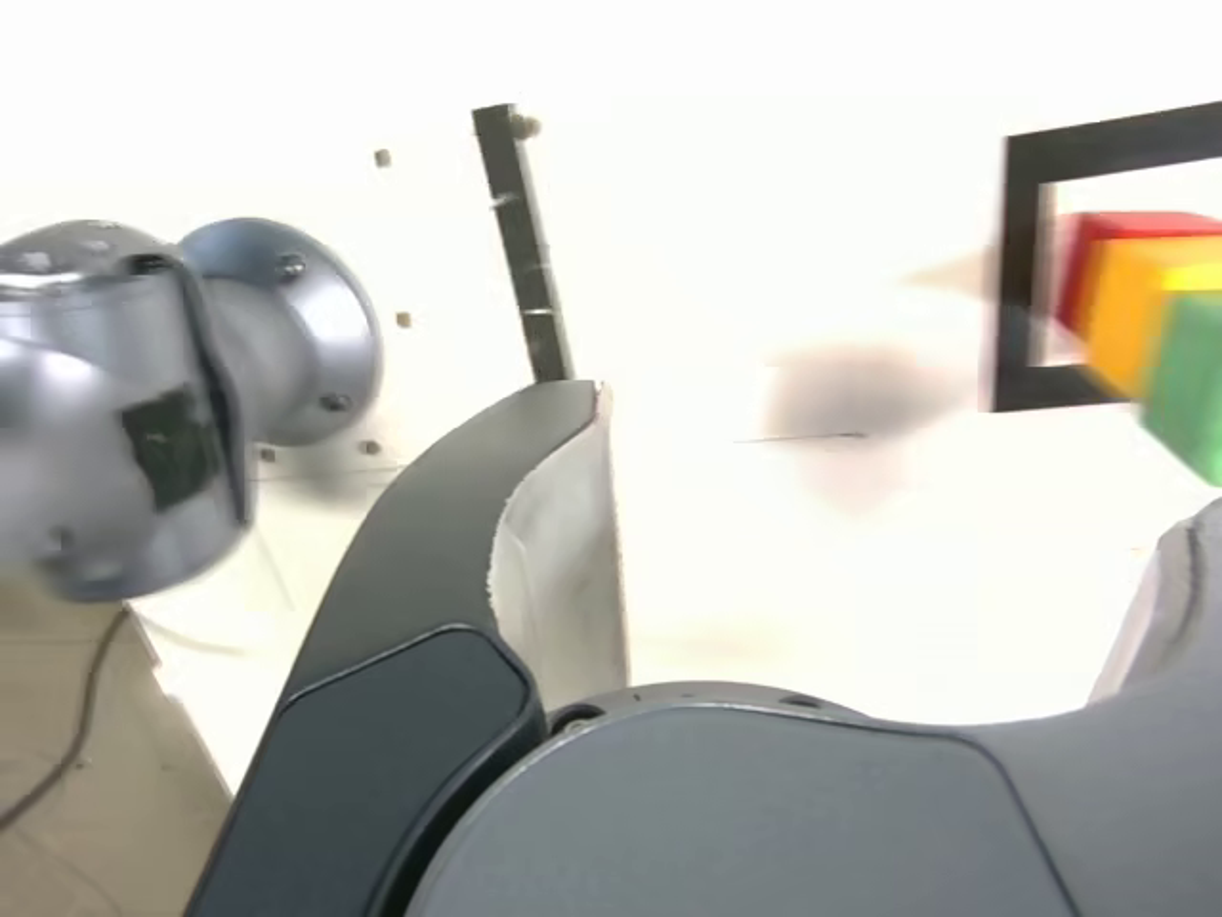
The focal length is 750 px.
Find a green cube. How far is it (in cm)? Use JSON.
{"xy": [1180, 411], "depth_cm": 19.3}
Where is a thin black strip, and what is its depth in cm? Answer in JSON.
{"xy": [499, 123], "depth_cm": 28.7}
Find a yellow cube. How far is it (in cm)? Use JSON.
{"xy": [1138, 268], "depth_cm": 21.2}
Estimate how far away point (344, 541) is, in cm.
39.4
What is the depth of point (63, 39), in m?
0.30
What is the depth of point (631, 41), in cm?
26.7
